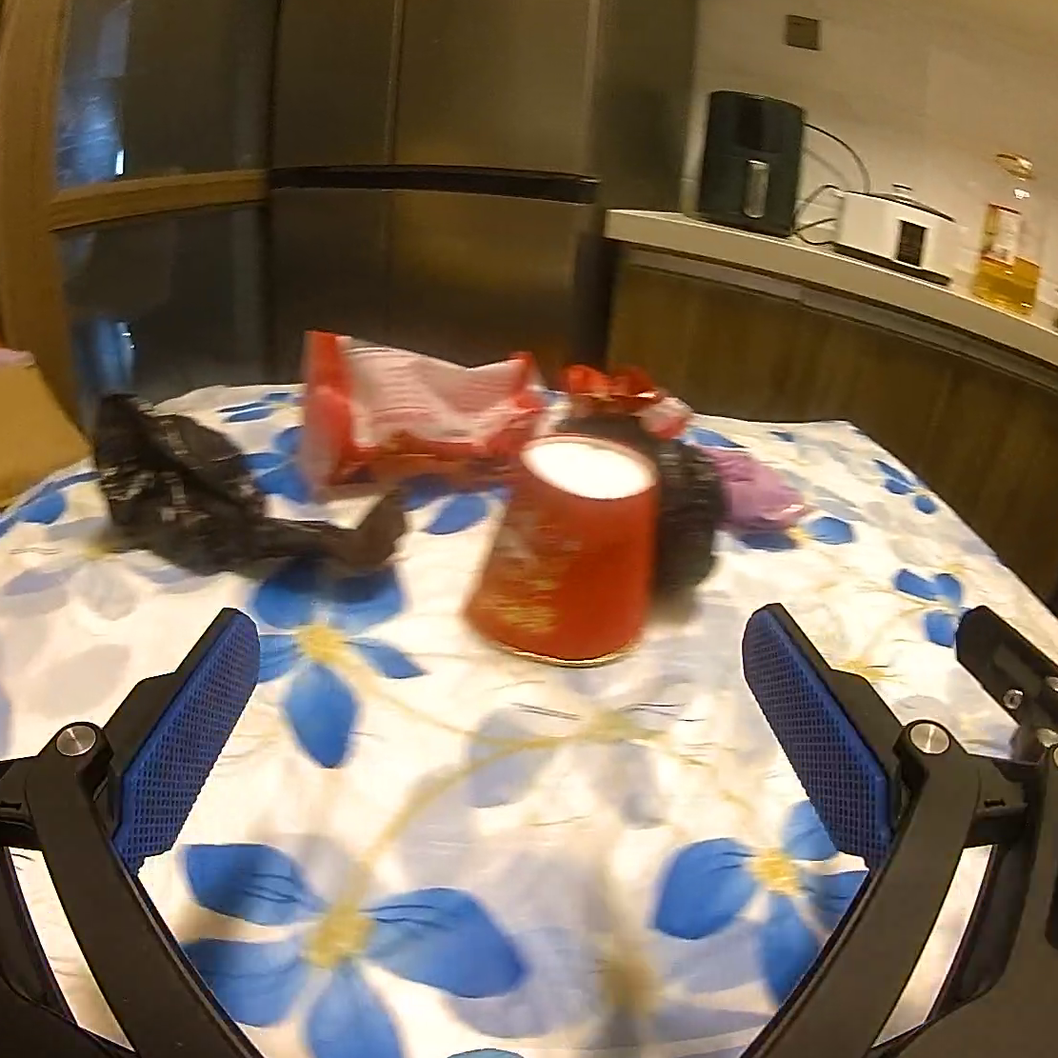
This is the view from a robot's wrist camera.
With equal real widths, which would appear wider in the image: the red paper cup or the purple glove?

the red paper cup

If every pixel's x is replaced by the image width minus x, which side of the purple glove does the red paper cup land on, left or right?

right

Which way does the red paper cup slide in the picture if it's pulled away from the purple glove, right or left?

left

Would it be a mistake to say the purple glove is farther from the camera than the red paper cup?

no

